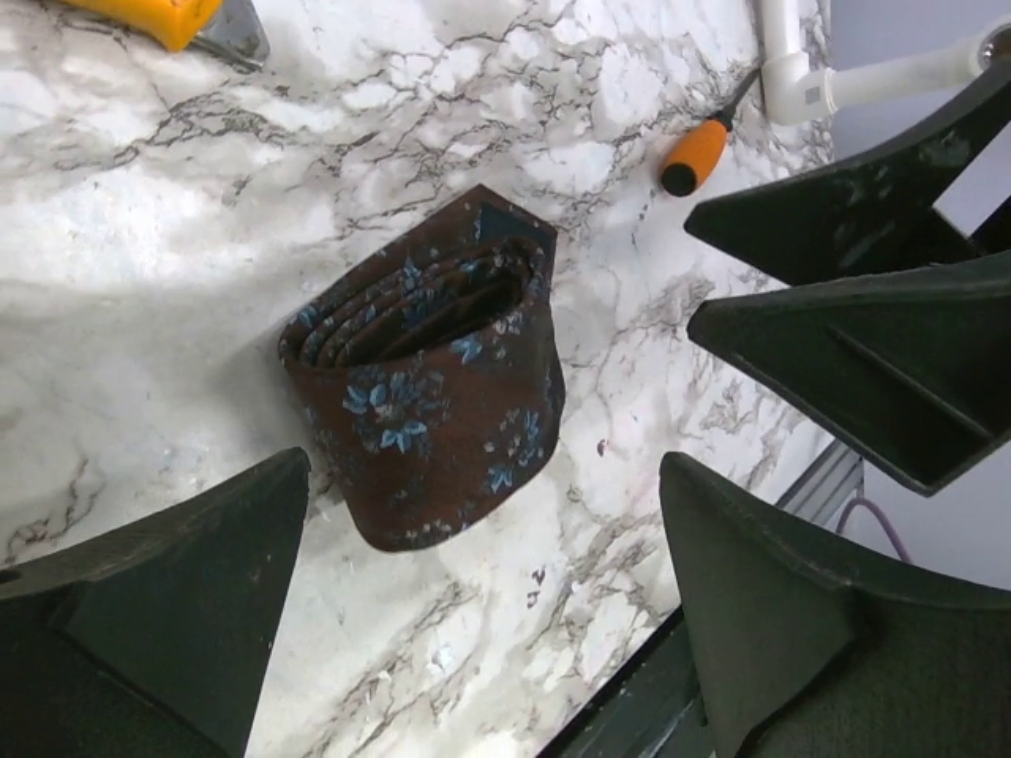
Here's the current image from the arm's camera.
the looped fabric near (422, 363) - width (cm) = 8.4
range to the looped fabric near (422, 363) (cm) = 17.1
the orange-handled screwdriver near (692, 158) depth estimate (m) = 0.365
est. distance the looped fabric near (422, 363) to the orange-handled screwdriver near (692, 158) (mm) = 268
